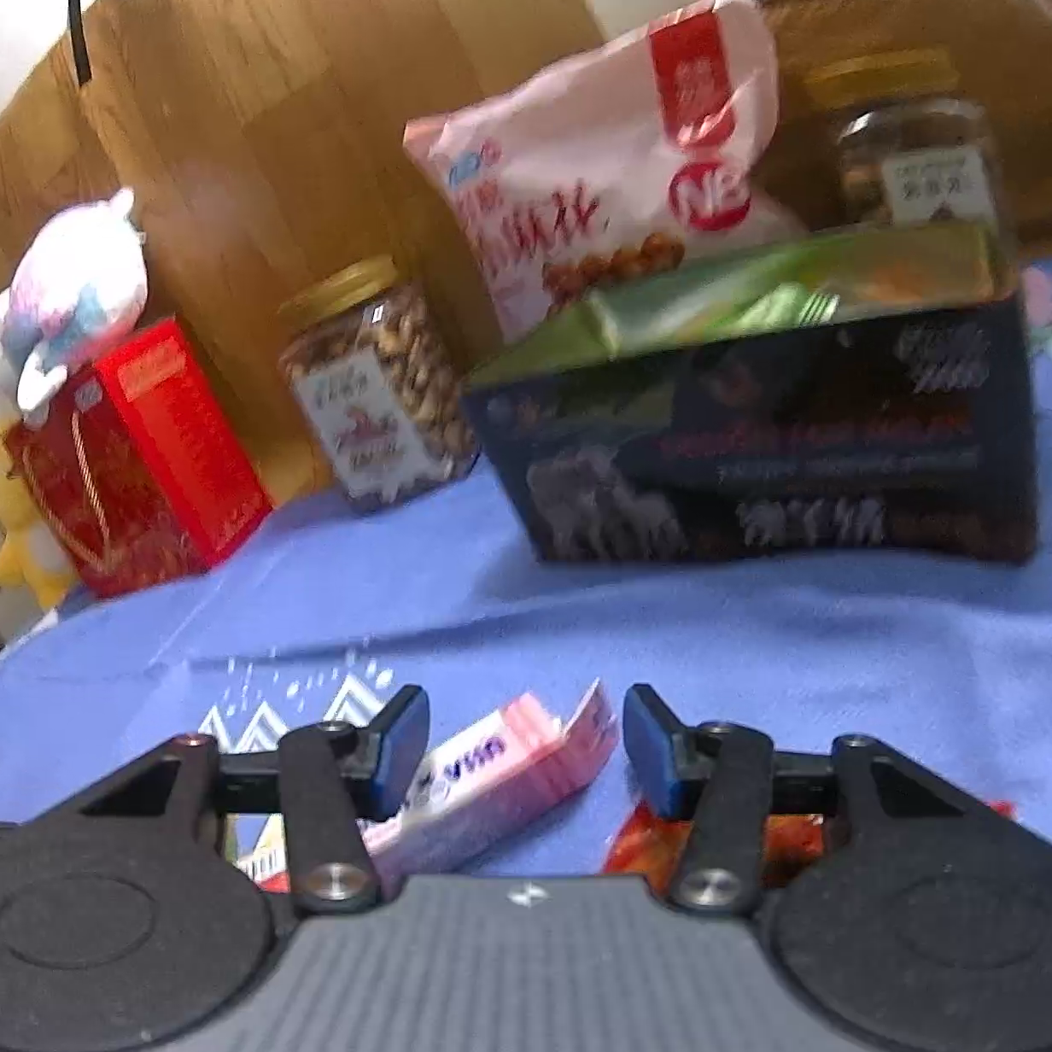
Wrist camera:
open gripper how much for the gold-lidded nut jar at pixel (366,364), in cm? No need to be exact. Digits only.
10

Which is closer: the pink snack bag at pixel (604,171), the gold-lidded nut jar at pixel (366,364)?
pink snack bag

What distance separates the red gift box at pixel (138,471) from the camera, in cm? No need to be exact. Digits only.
41

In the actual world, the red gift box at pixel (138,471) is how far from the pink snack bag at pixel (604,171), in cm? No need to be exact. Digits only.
38

